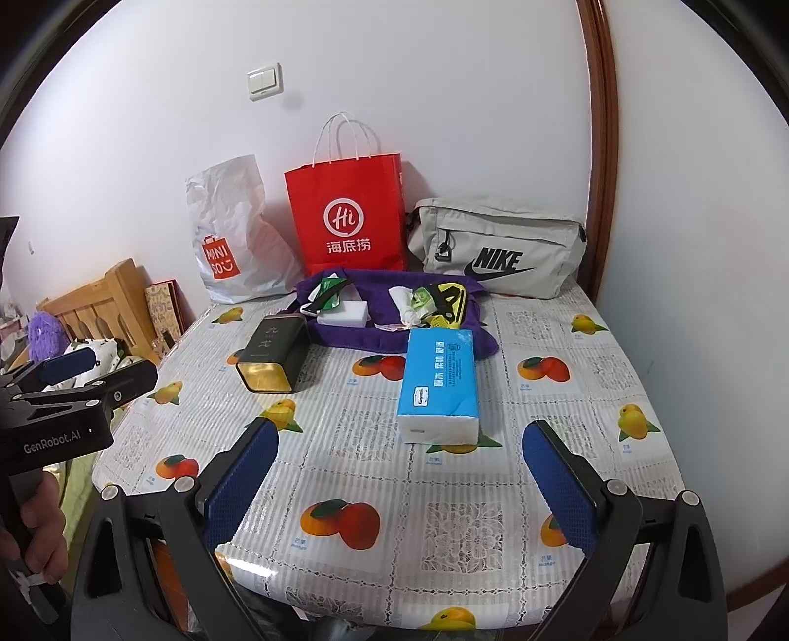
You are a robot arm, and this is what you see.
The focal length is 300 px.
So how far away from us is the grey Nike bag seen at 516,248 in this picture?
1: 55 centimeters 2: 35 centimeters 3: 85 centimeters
1: 55 centimeters
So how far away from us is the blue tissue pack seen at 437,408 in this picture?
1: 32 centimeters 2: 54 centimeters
1: 32 centimeters
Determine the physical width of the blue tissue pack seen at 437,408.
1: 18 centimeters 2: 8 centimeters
2: 8 centimeters
